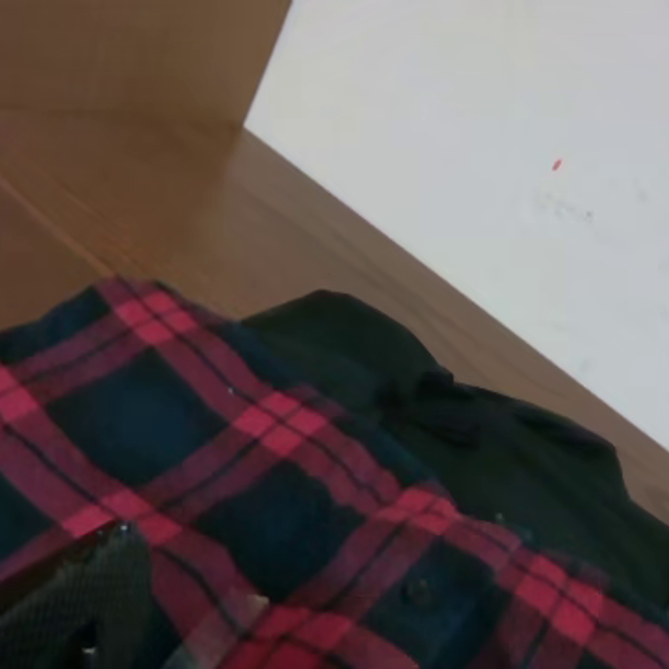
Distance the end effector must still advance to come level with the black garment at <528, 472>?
About 0.236 m.
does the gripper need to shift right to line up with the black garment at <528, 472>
Yes.
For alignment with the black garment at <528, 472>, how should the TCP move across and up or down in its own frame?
0.067 m right, then 0.175 m down.
